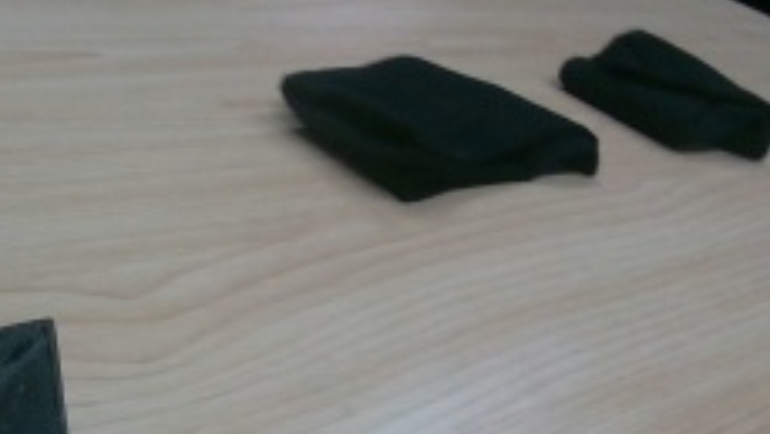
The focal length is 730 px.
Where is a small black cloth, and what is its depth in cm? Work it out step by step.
Position in the image: (643, 82)
Opposite edges: (596, 54), (769, 151)
Apparent span = √((769 - 596)² + (151 - 54)²) = 198 px
Physical span ≈ 9.7 cm
Depth = focal length × physical span / apparent span = 730 × 9.7 / 198 = 35.8 cm
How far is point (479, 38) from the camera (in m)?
0.425
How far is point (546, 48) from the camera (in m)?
0.433
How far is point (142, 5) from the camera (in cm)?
36.7
